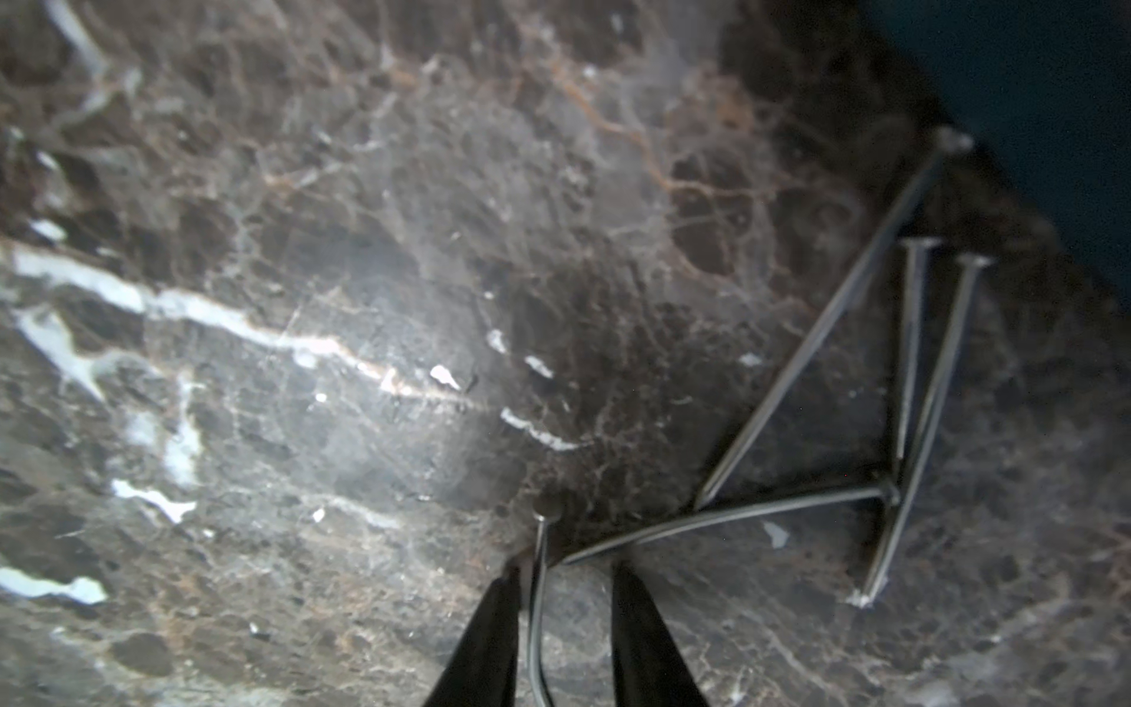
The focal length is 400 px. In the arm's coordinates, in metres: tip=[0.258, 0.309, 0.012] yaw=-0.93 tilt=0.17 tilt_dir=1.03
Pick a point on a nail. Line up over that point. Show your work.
Nail: at (972, 261)
Where the gripper would land: (563, 586)
Gap right in the image ≈ 0.071 m
Gap up in the image ≈ 0.072 m
Image right, in the arm's axes = (cos(yaw), sin(yaw)) = (cos(-0.93), sin(-0.93)) = (0.598, -0.802)
Image up, in the arm's axes = (-sin(yaw), cos(yaw)) = (0.802, 0.598)
Move = gap right × image right + gap up × image up = 0.071 × (0.598, -0.802) + 0.072 × (0.802, 0.598) = (0.100, -0.014) m
Target = tip + move = (0.258, 0.309) + (0.100, -0.014) = (0.358, 0.295) m
Length of the move = √(0.100² + (-0.014)²) = 0.101 m
Already lined up (within 0.02 m)? 0.101 ≥ 0.02, so no
